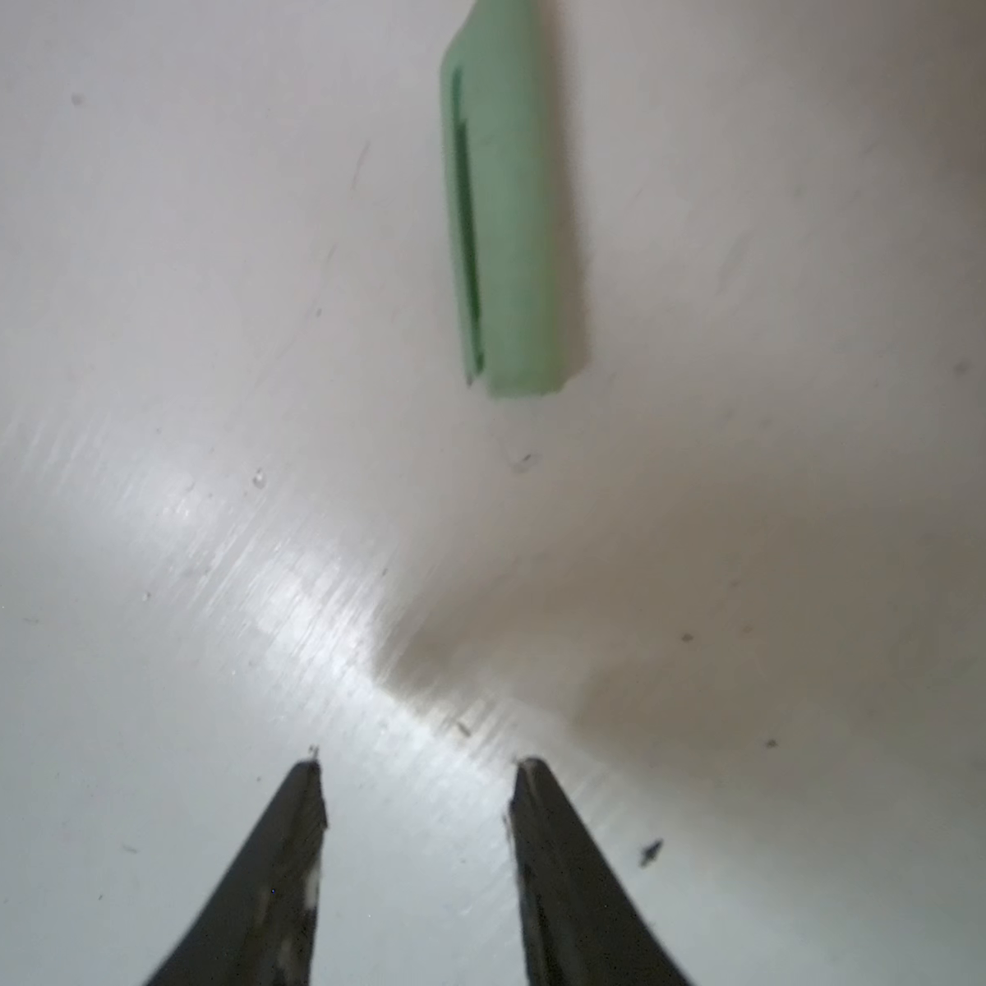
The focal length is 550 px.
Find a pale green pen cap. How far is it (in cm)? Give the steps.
Pixel: (511, 214)
Edges: (446, 202), (563, 194)
Size in the image = sqrt((563 - 446)^2 + (202 - 194)^2) = 117 px
Physical size ≈ 2.0 cm
Distance from the camera = focal length * physical size / size in the image = 550 * 2.0 / 117 = 9.4 cm
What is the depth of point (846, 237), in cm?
8.9
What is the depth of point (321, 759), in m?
0.123
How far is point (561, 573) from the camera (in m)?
0.106
